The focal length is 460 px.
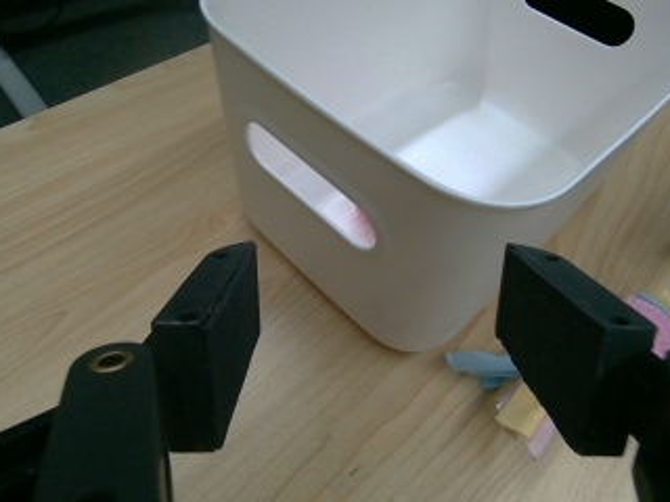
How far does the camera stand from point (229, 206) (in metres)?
0.32

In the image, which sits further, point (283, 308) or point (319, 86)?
point (319, 86)

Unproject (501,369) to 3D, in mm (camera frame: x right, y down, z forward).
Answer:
(89, 63, 242)

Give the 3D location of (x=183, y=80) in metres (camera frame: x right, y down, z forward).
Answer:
(-0.131, -0.147, 0.391)

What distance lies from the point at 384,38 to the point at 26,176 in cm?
27.2

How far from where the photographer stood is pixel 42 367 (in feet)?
0.81

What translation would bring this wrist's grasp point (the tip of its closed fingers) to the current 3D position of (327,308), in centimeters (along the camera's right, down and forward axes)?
(-1.4, 2.8, 16.8)

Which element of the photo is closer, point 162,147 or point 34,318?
point 34,318

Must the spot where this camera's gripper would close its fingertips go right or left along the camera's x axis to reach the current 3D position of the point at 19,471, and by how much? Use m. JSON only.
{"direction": "left", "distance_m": 0.053}

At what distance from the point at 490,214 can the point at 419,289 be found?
6.3cm

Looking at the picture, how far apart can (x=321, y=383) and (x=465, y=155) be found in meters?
0.21

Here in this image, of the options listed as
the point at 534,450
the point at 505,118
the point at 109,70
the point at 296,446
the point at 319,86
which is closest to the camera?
the point at 534,450

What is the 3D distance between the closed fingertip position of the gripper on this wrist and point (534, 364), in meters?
0.04

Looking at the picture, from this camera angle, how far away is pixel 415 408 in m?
0.25

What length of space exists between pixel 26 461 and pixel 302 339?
209 mm

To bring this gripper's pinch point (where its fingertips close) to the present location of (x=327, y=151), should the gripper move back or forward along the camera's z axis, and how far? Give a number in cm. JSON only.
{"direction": "forward", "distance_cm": 6.2}

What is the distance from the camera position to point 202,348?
7.0 cm

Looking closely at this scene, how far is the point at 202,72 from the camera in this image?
0.40 m

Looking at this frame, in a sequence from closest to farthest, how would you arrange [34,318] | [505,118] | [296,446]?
[296,446]
[34,318]
[505,118]

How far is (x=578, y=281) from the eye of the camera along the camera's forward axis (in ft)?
0.27

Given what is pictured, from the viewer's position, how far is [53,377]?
0.24 metres

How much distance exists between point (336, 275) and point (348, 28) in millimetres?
164

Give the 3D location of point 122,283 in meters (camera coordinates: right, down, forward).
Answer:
(-0.131, 0.020, 0.279)

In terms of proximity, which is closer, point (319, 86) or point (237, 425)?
point (237, 425)

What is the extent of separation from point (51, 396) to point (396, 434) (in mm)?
185

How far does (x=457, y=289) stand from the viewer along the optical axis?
0.20 metres

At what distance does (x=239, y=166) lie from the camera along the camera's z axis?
254 millimetres
